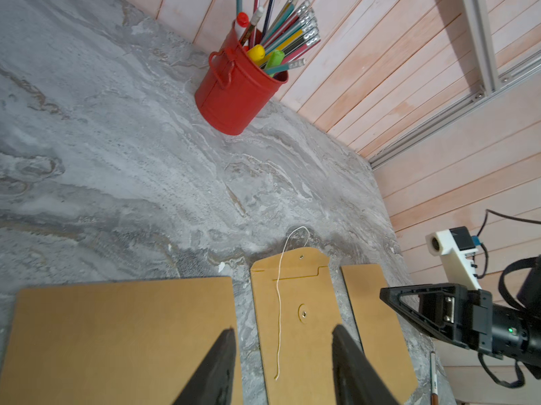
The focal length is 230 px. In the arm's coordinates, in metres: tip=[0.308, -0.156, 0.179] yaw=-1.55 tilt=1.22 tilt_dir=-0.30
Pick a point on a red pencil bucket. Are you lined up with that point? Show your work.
Red pencil bucket: pixel (236, 89)
Where the gripper would land, going straight down: (159, 360)
Gap right in the image ≈ -0.013 m, after correcting for the viewing angle (in raw pixels, the point is right of the landing spot)
Gap up in the image ≈ 0.284 m
Image right, in the arm's axes = (cos(yaw), sin(yaw)) = (cos(-1.55), sin(-1.55)) = (0.021, -1.000)
Image up, in the arm's axes = (-sin(yaw), cos(yaw)) = (1.000, 0.021)
Move = gap right · image right + gap up · image up = -0.013 · (0.021, -1.000) + 0.284 · (1.000, 0.021) = (0.284, 0.019) m
Target = tip + move = (0.308, -0.156) + (0.284, 0.019) = (0.592, -0.137) m
Length of the move = √(0.284² + 0.019²) = 0.285 m
Lined up (within 0.02 m)? 0.285 ≥ 0.02, so no
